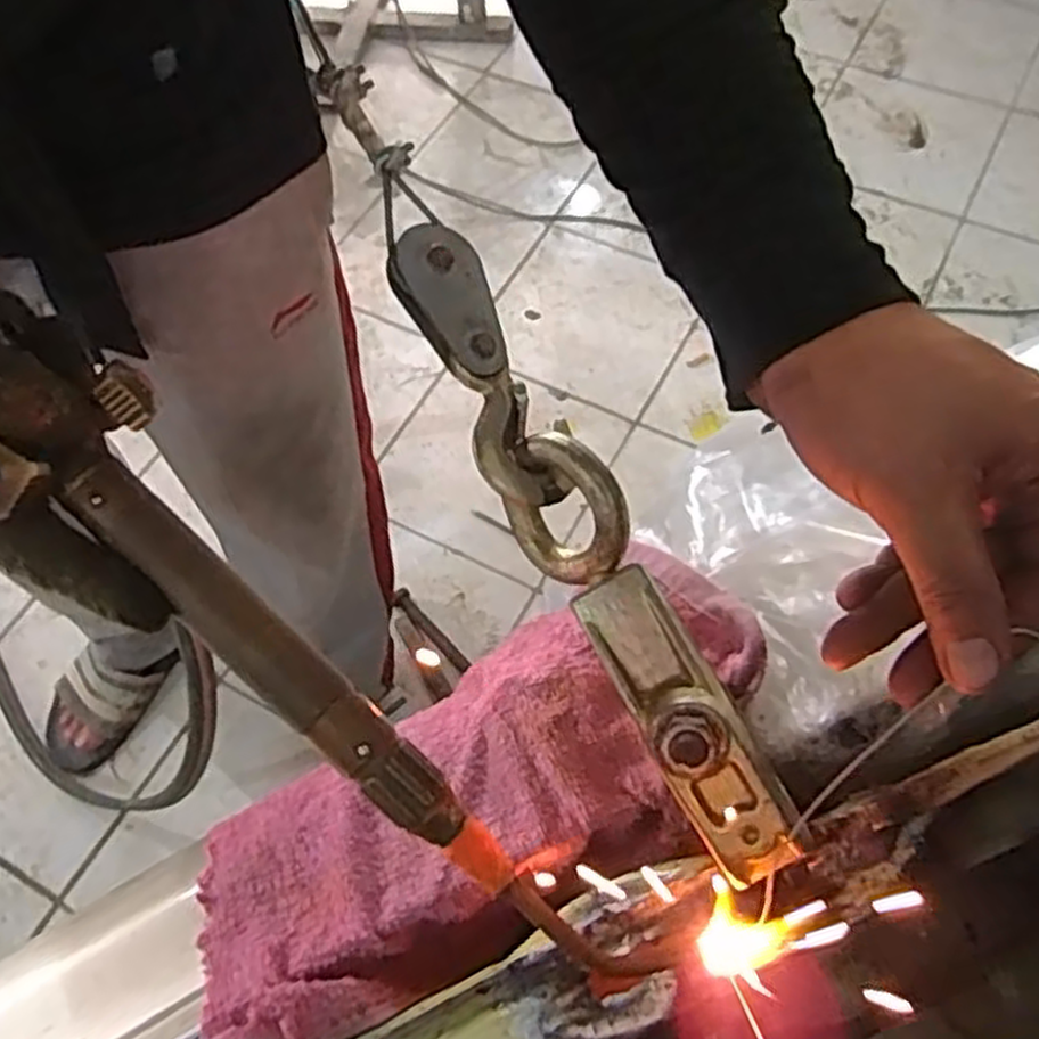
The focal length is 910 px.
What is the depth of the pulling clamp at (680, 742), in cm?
37.2
